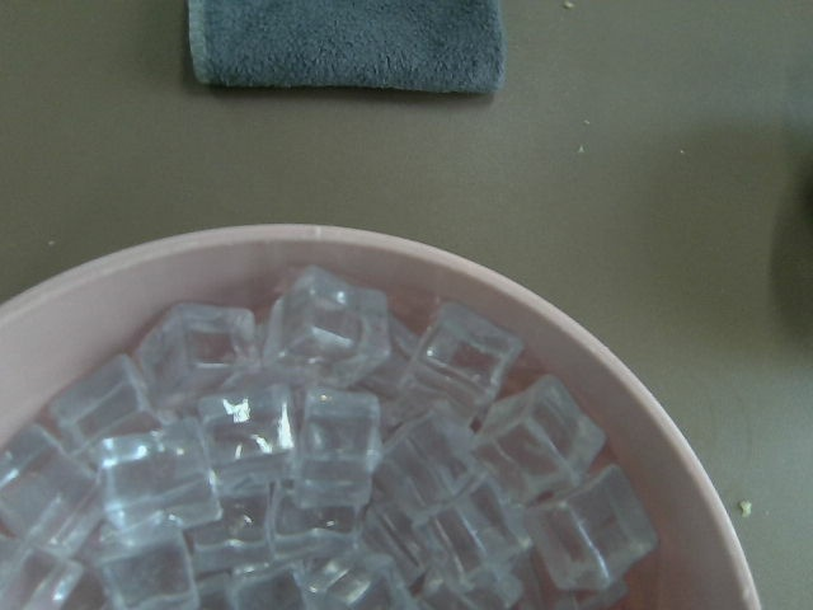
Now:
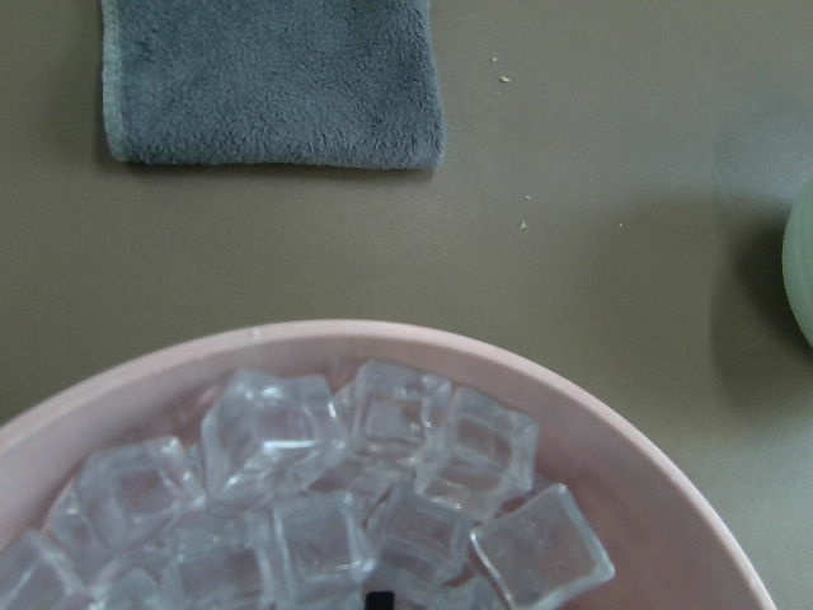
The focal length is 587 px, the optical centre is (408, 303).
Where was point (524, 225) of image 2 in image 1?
[581, 149]
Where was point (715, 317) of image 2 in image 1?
[777, 246]
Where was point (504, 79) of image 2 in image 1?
[568, 5]
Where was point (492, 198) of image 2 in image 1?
[550, 123]
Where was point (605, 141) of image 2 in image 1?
[670, 67]
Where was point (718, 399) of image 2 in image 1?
[773, 327]
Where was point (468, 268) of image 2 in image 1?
[523, 190]
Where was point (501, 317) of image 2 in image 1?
[554, 237]
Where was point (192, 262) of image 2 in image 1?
[266, 176]
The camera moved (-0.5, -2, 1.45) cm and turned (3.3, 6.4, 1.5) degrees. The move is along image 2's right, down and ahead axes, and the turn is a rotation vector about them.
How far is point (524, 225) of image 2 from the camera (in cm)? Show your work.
In image 1: (581, 149)
Lens distortion: small
With the camera's turn undone = (581, 149) rotated by (-3.3, -6.4, -1.5) degrees = (506, 185)
Shift in y = 185 - 225 = -40 px
Pixels from centre = 185 - 303 = -118 px
Depth = (focal length * move down - pixels from centre * move ahead) / shift = (587 * (-2) - (-118) * 1.45) / (-40) = (-1174 - (-171.1)) / (-40) = -1002.9 / (-40) = 25.1 cm
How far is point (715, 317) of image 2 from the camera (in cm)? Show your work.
In image 1: (777, 246)
Lens distortion: small
With the camera's turn undone = (777, 246) rotated by (-3.3, -6.4, -1.5) degrees = (689, 274)
Shift in y = 274 - 317 = -43 px
Pixels from centre = 274 - 303 = -29 px
Depth = (focal length * move down - pixels from centre * move ahead) / shift = (587 * (-2) - (-29) * 1.45) / (-43) = (-1174 - (-42.05)) / (-43) = -1131.95 / (-43) = 26.3 cm
